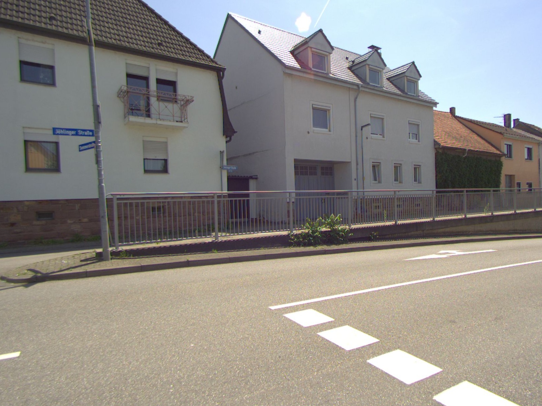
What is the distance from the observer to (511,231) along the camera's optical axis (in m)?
16.9

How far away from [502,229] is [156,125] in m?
18.0

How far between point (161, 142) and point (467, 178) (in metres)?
24.5

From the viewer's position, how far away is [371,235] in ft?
40.6

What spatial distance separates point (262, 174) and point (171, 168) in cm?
581

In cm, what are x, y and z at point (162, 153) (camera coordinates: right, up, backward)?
(-441, 194, -1404)

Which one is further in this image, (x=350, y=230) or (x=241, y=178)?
(x=241, y=178)

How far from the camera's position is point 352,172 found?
20016mm

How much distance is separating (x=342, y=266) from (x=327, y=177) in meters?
14.0

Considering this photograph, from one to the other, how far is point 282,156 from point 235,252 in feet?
31.4

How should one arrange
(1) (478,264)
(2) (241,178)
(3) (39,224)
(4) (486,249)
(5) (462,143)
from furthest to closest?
(5) (462,143)
(2) (241,178)
(3) (39,224)
(4) (486,249)
(1) (478,264)

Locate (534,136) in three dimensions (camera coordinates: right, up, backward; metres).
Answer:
(30.67, 7.40, -37.60)

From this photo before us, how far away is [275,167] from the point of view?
58.4ft

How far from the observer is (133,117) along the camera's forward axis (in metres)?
12.7

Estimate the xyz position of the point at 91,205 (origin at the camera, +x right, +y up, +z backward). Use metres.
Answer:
(-6.52, -0.10, -12.59)

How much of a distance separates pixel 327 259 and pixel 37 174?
33.0 ft

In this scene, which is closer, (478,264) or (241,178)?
(478,264)

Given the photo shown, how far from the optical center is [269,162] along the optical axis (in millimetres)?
18163

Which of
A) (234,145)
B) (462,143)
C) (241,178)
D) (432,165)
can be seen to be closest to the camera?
(241,178)

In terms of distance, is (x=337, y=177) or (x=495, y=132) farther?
(x=495, y=132)

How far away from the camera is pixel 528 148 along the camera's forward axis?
34729mm

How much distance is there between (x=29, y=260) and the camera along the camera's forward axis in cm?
749

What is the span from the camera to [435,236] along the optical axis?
13.3 meters
